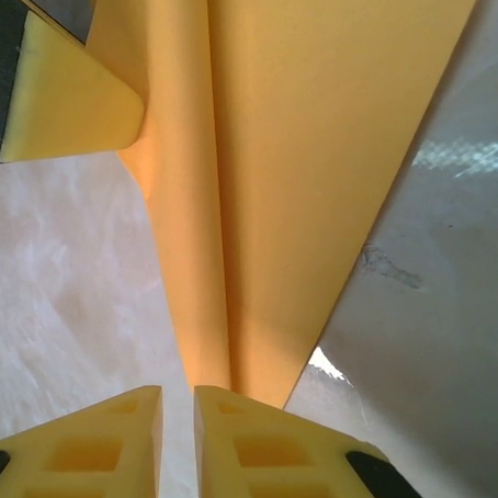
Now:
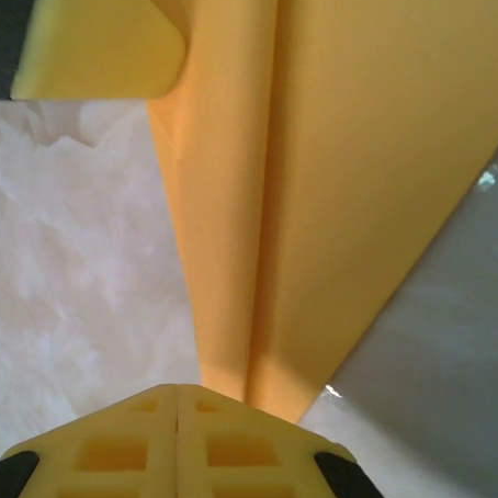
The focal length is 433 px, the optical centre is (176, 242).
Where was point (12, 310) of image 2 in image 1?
[6, 231]
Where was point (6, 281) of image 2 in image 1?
[0, 205]
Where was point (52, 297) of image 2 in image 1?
[32, 207]
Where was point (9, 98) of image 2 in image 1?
moved
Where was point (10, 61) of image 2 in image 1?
moved
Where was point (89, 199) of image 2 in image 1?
hidden
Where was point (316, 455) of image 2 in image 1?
on the gripper
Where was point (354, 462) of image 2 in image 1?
on the gripper
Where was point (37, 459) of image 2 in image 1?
on the gripper
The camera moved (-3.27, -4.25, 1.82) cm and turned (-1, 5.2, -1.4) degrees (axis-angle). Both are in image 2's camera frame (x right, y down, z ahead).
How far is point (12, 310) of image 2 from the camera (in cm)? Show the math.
Match in image 1: (6, 231)
Lens distortion: small
Corrected for the turn = (6, 231) rotated by (1, -5.2, 1.4) degrees = (-41, 218)
Shift in y = 218 - 310 = -92 px
Pixels from centre = 218 - 242 = -24 px
Depth = (focal length * move down - pixels from centre * move ahead) / shift = (433 * (-4.25) - (-24) * 1.82) / (-92) = (-1840.25 - (-43.68)) / (-92) = -1796.57 / (-92) = 19.5 cm
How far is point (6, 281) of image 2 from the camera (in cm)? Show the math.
Match in image 1: (0, 205)
Lens distortion: small
Corrected for the turn = (0, 205) rotated by (1, -5.2, 1.4) degrees = (-47, 191)
Shift in y = 191 - 281 = -90 px
Pixels from centre = 191 - 242 = -51 px
Depth = (focal length * move down - pixels from centre * move ahead) / shift = (433 * (-4.25) - (-51) * 1.82) / (-90) = (-1840.25 - (-92.82)) / (-90) = -1747.43 / (-90) = 19.4 cm
